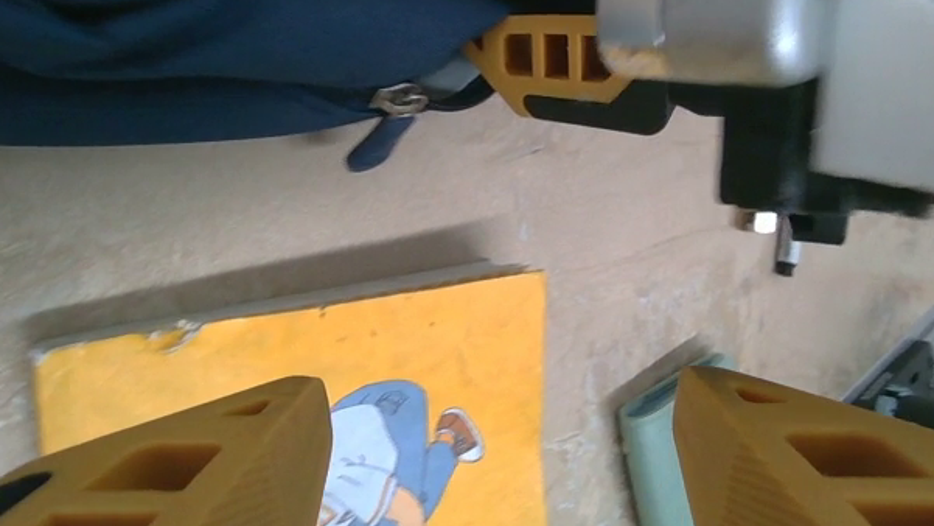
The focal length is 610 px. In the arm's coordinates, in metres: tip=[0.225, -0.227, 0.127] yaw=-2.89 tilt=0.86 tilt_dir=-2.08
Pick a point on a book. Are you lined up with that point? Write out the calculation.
Book: pixel (313, 350)
Spot straight below the gripper: (292, 337)
Gap right in the image ≈ 0.006 m
Gap up in the image ≈ -0.004 m
Image right, in the arm's axes = (cos(yaw), sin(yaw)) = (cos(-2.89), sin(-2.89)) = (-0.969, -0.249)
Image up, in the arm's axes = (-sin(yaw), cos(yaw)) = (0.249, -0.969)
Move = gap right * image right + gap up * image up = 0.006 * (-0.969, -0.249) + (-0.004) * (0.249, -0.969) = (-0.007, 0.002) m
Target = tip + move = (0.225, -0.227) + (-0.007, 0.002) = (0.218, -0.225) m
Length of the move = sqrt((-0.007)^2 + 0.002^2) = 0.007 m
Lined up (within 0.02 m)? 0.007 < 0.02, so yes
